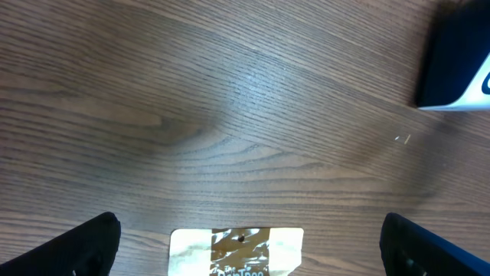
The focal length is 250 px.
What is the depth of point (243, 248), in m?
0.295
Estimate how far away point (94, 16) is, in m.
0.208
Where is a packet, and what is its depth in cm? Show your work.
Position in the image: (233, 251)
Edge pixels: (170, 251), (300, 251)
Span in pixels = 300 - 170 = 130 px
Actual span ≈ 16.0 cm
Depth = focal length × actual span / span in pixels = 250 × 16.0 / 130 = 30.8 cm
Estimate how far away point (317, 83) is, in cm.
27.0
